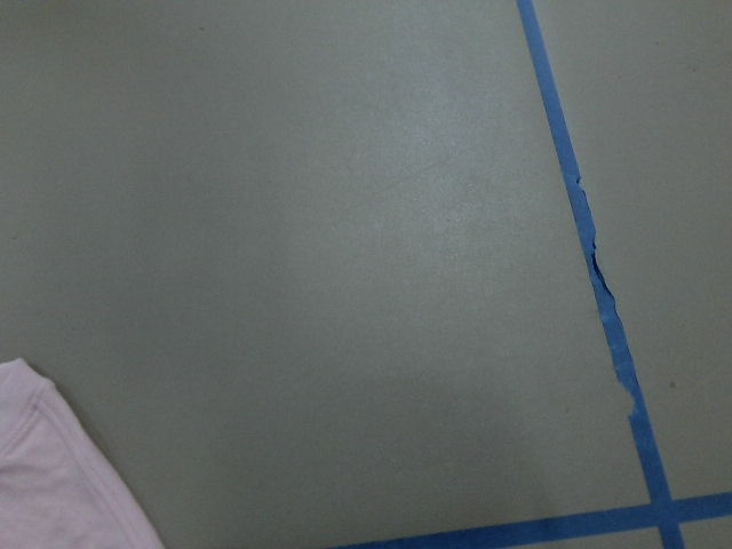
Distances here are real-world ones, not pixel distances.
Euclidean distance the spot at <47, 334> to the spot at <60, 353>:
1.4cm
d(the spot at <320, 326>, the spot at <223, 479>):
8.9cm
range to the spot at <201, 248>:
29.9cm
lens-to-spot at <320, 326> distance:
28.3cm
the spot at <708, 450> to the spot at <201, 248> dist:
28.1cm
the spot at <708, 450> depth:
25.6cm
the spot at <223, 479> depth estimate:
25.8cm
